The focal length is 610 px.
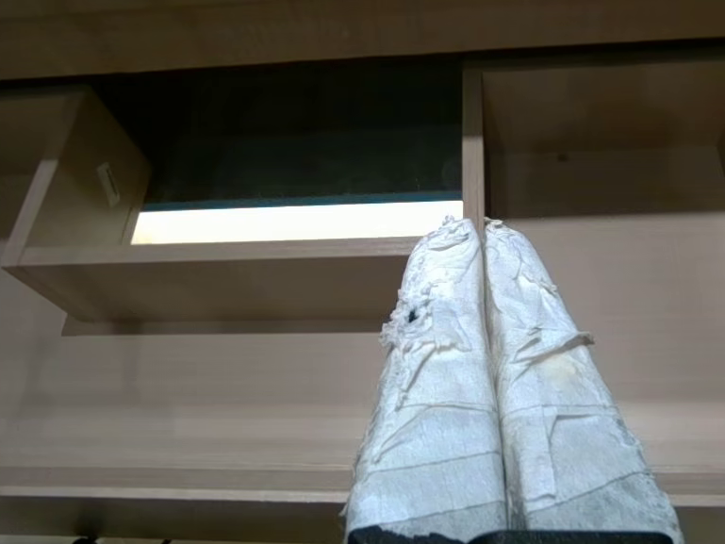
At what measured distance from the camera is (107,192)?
2.137 feet

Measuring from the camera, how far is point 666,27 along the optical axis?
1.488ft

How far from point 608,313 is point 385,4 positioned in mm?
319

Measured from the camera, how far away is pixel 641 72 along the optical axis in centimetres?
51.3

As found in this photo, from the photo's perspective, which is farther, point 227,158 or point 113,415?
point 227,158

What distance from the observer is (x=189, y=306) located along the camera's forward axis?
56.9cm

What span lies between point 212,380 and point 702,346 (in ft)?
1.420

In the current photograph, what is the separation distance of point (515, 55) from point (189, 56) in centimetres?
28.0

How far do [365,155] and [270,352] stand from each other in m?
0.263

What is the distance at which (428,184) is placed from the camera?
663 millimetres

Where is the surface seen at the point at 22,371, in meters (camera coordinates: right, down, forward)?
(-0.322, 0.095, 0.609)

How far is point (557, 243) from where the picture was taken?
0.564 meters

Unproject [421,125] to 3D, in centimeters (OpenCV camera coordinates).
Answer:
(7.0, -17.1, 71.0)

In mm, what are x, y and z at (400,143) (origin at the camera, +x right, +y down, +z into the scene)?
(44, -148, 702)

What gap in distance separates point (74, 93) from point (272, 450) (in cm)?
38.6

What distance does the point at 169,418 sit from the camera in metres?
0.557

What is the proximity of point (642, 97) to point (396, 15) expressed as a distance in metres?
0.244

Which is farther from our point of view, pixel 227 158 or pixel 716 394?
pixel 227 158

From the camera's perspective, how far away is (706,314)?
502 mm

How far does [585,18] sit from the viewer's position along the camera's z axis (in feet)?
1.487

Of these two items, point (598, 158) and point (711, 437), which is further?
point (598, 158)
